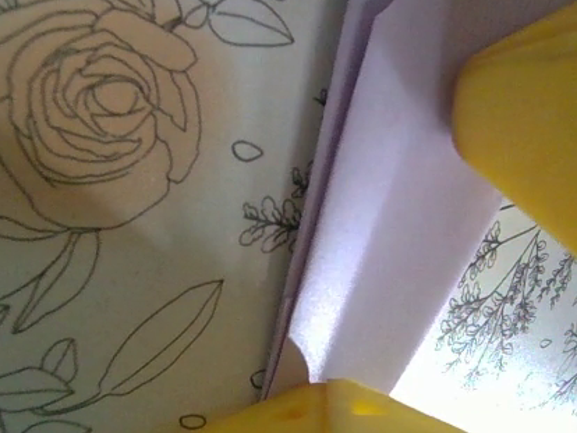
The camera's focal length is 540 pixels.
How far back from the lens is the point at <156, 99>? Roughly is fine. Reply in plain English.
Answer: In camera coordinates, the point at <156, 99> has a depth of 64 mm.
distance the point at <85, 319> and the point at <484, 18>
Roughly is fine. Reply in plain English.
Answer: The Euclidean distance from the point at <85, 319> to the point at <484, 18> measures 76 mm.
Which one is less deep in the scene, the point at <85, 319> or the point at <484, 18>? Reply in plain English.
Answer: Of the two, the point at <85, 319> and the point at <484, 18>, the one nearest the camera is the point at <85, 319>.
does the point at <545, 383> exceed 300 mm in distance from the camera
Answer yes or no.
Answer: No.
